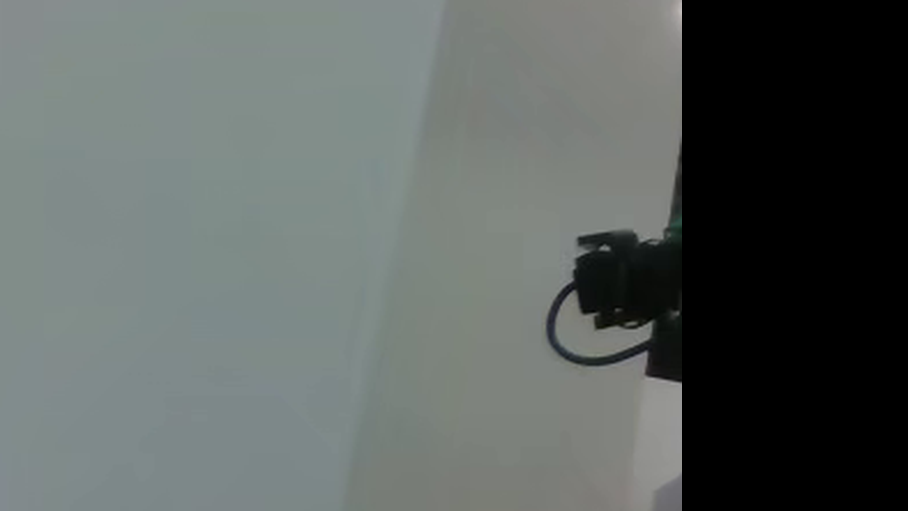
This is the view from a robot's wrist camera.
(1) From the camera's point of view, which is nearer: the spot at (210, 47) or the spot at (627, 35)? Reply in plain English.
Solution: The spot at (210, 47), it seems.
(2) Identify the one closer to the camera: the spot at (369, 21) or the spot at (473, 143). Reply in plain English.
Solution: The spot at (369, 21) is in front.
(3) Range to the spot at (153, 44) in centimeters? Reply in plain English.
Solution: Around 95.3 centimeters.
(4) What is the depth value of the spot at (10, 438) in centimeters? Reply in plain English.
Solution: It's 86.2 centimeters away.
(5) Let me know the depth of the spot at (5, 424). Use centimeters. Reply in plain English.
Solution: 86.4 centimeters.
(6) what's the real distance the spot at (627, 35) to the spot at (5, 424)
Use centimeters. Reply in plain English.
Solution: Roughly 135.7 centimeters in a straight line.
